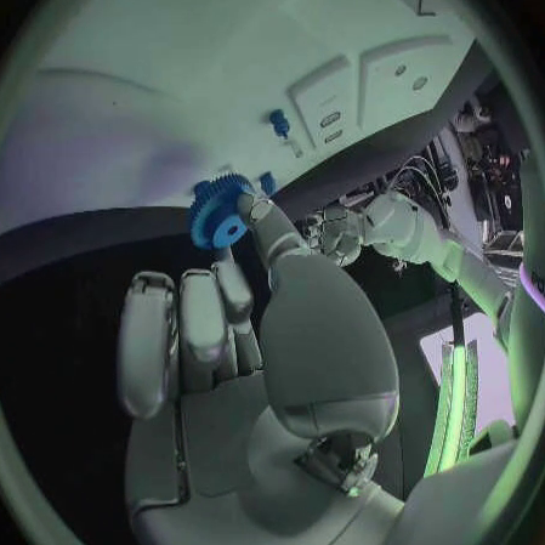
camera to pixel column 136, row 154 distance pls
Depth: 81 millimetres.
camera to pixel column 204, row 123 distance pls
Depth: 95 millimetres.
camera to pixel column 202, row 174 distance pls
Depth: 149 millimetres.
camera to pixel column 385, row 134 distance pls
Depth: 206 millimetres.
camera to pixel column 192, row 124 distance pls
Depth: 90 millimetres.
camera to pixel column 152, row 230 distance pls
Depth: 192 millimetres.
